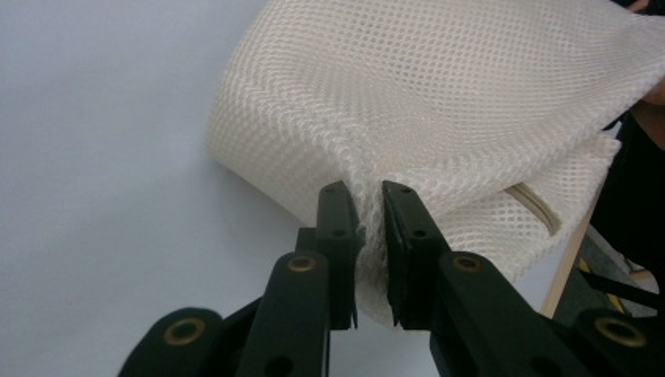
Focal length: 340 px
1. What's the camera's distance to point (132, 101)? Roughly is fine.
0.17 m.
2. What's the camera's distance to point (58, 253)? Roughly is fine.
0.14 m.
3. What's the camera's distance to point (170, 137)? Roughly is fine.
0.17 m.
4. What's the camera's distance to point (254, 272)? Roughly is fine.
0.16 m.
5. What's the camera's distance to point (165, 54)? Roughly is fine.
0.19 m.
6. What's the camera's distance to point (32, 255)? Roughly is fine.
0.13 m.
